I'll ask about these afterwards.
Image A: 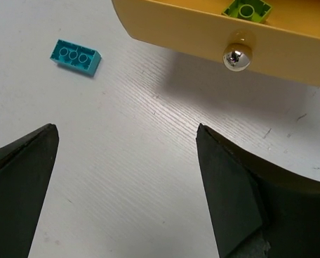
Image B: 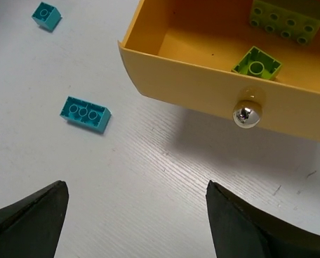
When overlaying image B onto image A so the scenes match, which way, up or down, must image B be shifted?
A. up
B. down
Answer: A.
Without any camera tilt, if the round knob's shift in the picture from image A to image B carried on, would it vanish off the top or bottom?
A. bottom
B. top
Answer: A.
